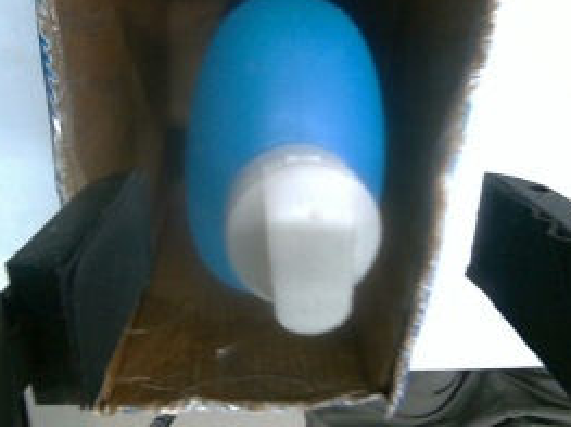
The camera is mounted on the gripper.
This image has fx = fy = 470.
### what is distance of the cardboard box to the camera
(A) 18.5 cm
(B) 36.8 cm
A

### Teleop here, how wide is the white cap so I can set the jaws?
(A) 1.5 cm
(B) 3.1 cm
B

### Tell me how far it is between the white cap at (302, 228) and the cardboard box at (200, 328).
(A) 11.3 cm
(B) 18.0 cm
A

